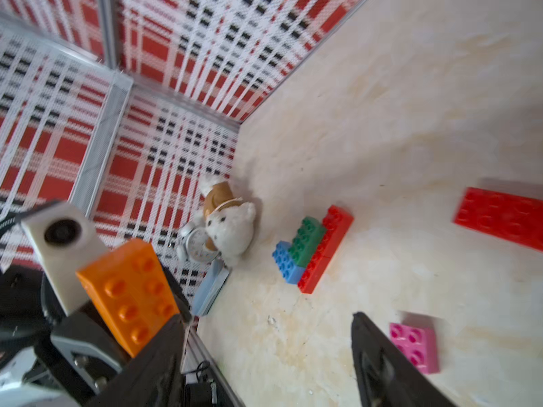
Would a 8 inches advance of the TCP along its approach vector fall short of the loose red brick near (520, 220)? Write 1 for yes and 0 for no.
0
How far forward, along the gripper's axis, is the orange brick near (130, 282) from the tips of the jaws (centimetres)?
The orange brick near (130, 282) is 2.5 centimetres ahead.
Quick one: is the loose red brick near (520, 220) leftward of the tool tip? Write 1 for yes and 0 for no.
0
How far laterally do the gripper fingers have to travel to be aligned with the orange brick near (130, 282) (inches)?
Around 2.7 inches left.
